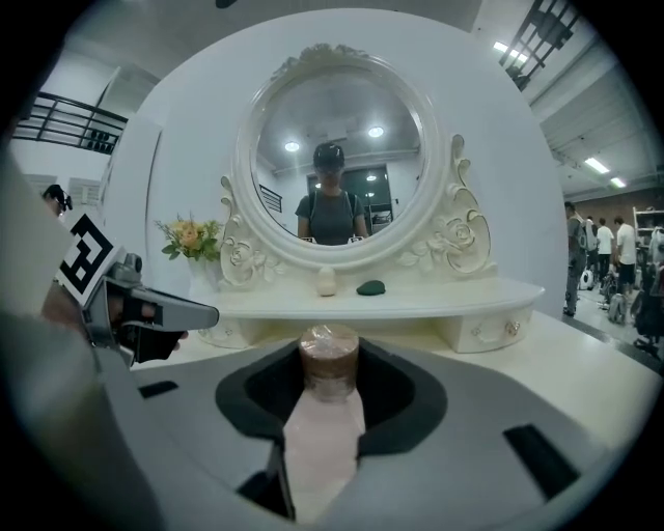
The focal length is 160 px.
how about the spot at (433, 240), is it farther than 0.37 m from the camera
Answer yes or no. No.
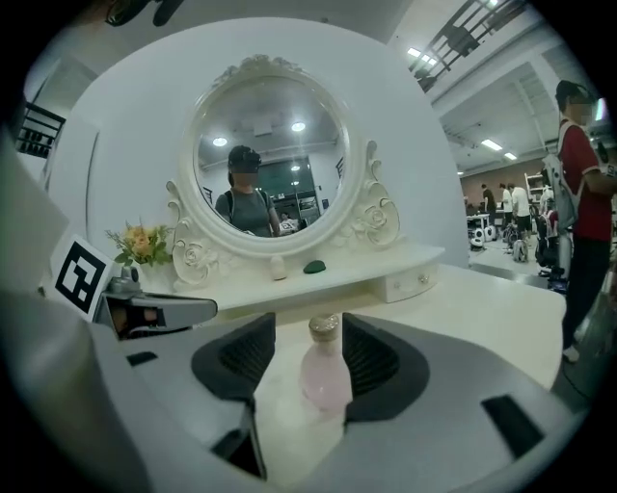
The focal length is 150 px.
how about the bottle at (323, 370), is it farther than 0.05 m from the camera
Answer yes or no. Yes.
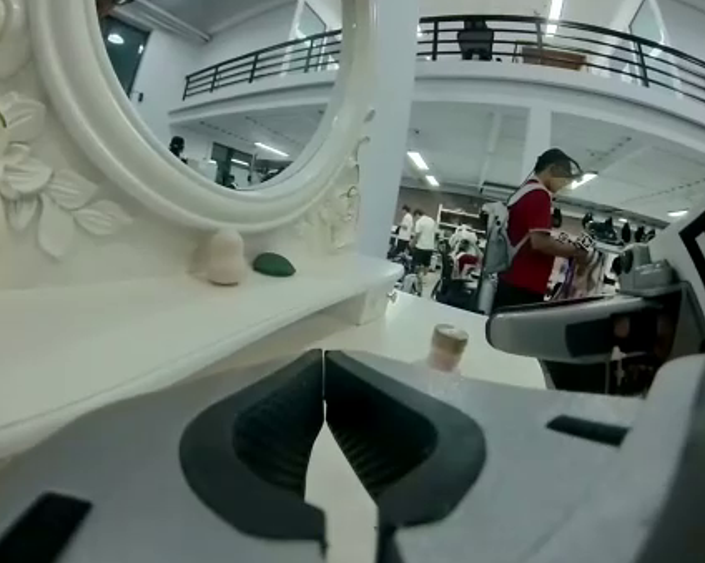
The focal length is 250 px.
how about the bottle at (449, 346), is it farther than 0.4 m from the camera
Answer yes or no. No.
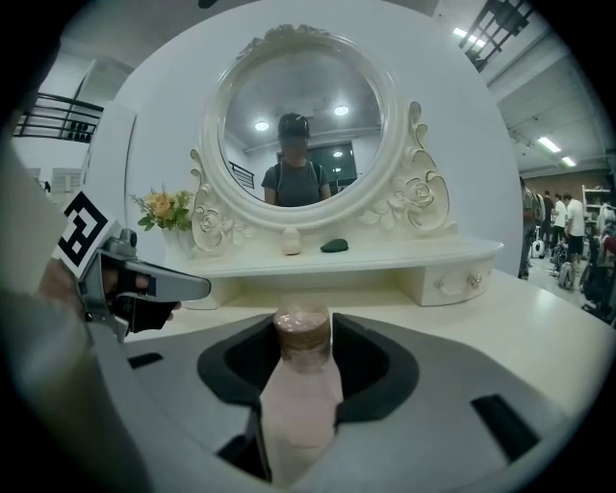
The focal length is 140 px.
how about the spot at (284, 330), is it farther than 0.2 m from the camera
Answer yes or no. No.
